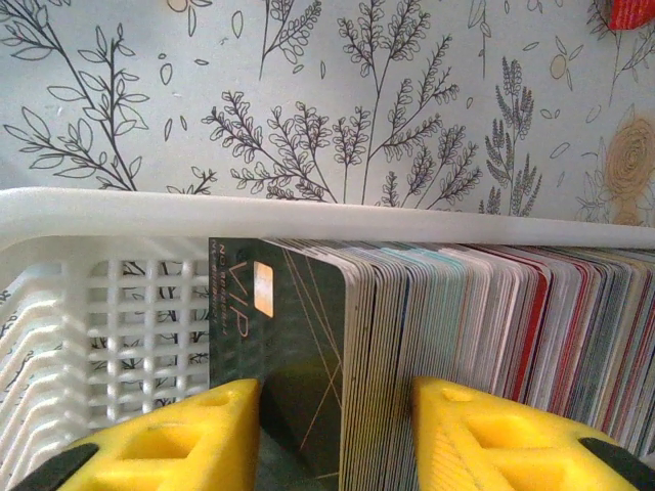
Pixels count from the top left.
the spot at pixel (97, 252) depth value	10.5 cm
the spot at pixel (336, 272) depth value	7.5 cm
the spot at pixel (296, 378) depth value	8.7 cm
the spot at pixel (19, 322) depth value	10.3 cm
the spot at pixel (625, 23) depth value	15.7 cm
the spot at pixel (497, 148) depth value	16.0 cm
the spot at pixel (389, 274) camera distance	7.9 cm
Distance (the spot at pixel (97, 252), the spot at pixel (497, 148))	14.6 cm
